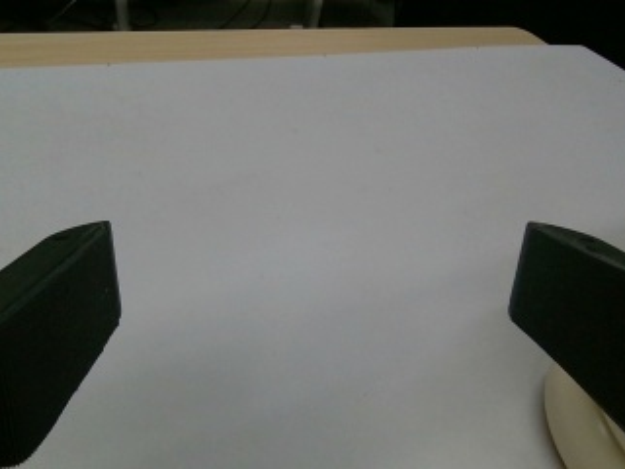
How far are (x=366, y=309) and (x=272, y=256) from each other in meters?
0.058

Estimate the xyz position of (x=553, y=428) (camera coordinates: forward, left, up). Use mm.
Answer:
(196, -108, -87)

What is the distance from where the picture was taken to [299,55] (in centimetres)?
44.0

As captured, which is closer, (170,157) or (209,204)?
(209,204)

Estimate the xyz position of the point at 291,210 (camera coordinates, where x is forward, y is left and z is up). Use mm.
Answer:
(262, 13, 15)

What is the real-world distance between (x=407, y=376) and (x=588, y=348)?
0.435 feet

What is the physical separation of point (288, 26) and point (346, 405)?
200.0cm

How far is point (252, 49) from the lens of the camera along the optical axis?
429mm

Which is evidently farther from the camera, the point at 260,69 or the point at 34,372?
the point at 260,69

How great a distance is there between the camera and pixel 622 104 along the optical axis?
19.07 inches

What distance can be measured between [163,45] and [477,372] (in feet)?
1.282

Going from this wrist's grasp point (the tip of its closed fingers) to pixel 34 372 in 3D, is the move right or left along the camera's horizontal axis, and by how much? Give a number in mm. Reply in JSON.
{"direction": "left", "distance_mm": 45}

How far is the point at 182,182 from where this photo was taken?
258 millimetres

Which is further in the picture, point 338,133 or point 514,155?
point 514,155

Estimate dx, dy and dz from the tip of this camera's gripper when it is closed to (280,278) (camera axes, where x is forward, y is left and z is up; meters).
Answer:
(0.114, 0.021, -0.017)

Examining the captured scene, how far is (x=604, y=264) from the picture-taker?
7.9 centimetres

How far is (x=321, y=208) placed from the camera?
27.0 cm

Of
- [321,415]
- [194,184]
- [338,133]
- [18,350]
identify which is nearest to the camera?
[18,350]

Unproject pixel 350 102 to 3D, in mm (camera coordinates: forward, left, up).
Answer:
(362, -32, 112)

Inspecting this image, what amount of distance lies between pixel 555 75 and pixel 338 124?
12.45 inches

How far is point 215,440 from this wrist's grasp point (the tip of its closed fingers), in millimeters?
103

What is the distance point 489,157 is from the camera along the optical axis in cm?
35.1

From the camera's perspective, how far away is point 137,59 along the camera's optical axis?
380mm

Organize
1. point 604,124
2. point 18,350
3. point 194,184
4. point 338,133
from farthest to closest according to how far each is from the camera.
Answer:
point 604,124, point 338,133, point 194,184, point 18,350

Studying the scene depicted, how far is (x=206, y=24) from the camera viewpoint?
1.758m

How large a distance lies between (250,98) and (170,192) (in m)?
0.126

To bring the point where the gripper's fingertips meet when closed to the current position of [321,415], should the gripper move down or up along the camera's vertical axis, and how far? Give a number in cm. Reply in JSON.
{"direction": "down", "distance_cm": 7.2}
